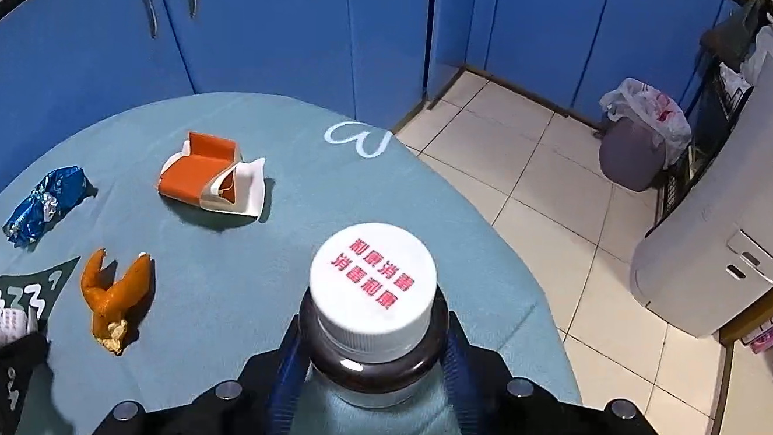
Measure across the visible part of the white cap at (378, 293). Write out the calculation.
Real size ≈ 2.8 cm
Endpoints: (311, 293), (435, 293)
Size in the image = 435 - 311 = 124 px
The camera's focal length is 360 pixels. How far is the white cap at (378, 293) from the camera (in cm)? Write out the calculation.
Depth = focal length × real size / size in the image = 360 × 2.8 / 124 = 8.1 cm
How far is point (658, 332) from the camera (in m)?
0.702
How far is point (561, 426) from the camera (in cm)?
6.0
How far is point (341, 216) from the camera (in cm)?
18.1
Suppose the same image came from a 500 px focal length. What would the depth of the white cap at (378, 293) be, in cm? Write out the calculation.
Depth = focal length × real size / size in the image = 500 × 2.8 / 124 = 11.3 cm
